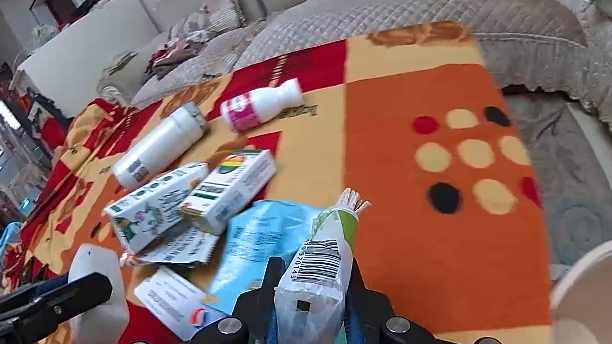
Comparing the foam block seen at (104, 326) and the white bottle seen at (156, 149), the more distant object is the white bottle.
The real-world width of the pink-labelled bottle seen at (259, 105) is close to 4.8 cm.
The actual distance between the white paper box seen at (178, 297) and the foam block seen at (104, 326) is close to 10.5 cm.
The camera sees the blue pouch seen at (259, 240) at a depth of 24.4 cm.
